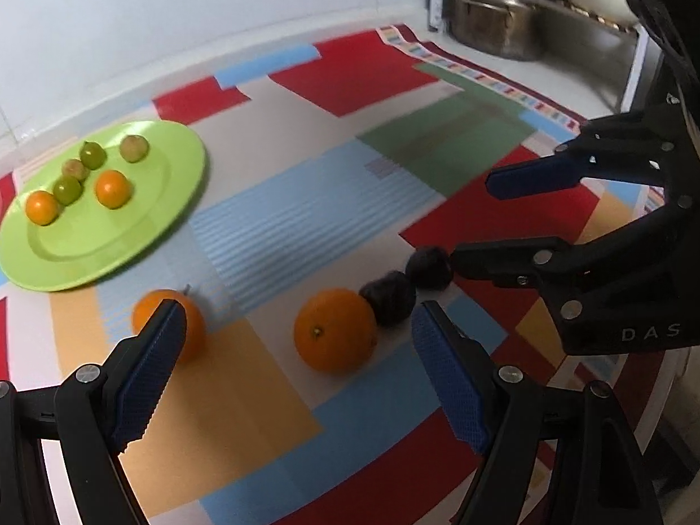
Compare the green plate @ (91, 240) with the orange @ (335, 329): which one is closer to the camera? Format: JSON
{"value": "orange"}
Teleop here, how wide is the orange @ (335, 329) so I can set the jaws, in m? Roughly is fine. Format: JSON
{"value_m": 0.04}
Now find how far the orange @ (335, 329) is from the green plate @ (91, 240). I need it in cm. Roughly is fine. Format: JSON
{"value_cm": 21}
